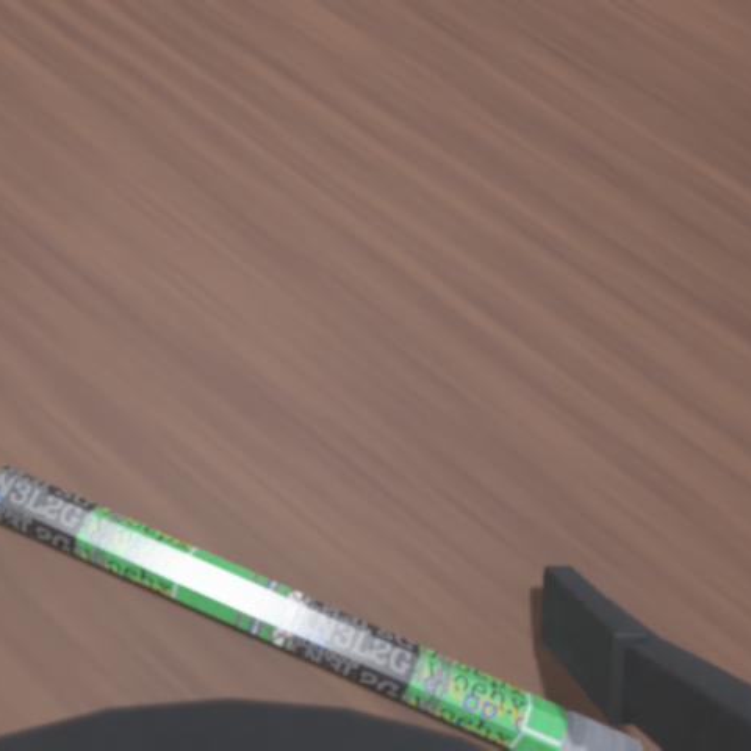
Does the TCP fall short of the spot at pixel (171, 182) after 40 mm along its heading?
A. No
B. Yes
B
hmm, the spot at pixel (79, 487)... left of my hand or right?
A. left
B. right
A
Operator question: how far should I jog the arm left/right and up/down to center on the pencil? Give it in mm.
9 mm right, 2 mm down
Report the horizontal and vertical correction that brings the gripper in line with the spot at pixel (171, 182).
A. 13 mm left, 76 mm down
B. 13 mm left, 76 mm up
B
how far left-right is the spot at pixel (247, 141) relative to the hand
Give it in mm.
4 mm right
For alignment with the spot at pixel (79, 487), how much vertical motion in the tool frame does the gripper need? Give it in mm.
15 mm up
